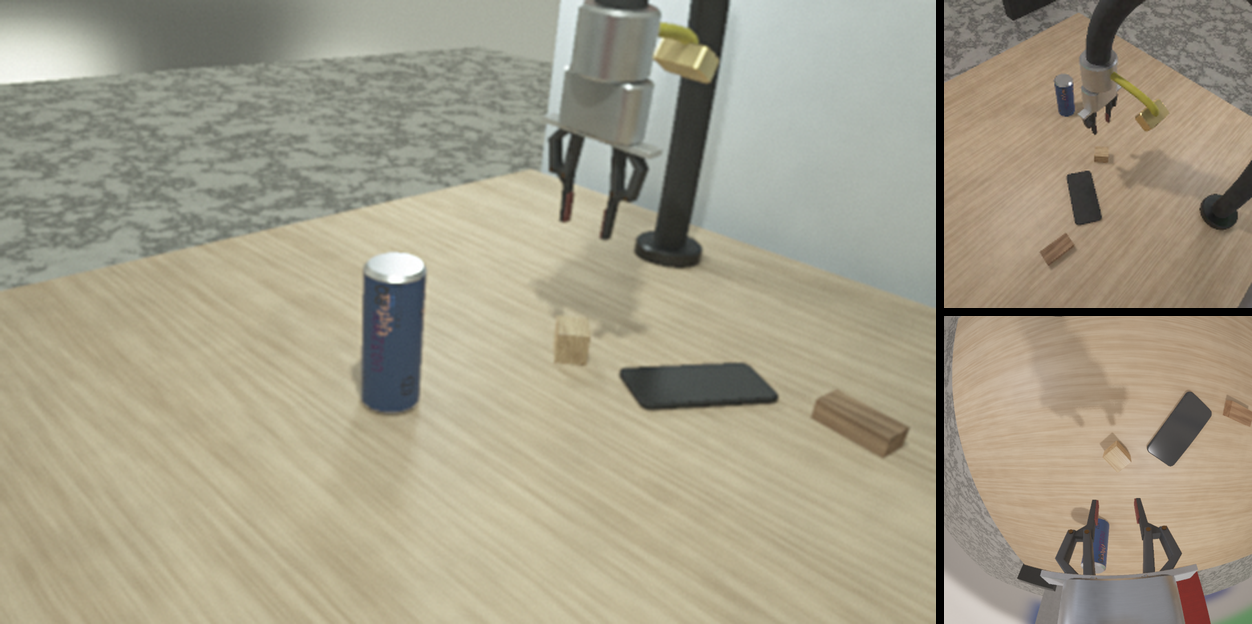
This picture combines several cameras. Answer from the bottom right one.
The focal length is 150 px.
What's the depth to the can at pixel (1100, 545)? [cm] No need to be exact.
30 cm
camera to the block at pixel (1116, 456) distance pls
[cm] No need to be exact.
26 cm
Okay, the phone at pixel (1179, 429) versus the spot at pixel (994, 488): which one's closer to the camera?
the phone at pixel (1179, 429)
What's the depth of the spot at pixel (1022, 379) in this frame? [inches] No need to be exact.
10 in
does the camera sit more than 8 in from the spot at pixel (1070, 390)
yes
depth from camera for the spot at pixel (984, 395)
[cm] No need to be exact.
26 cm
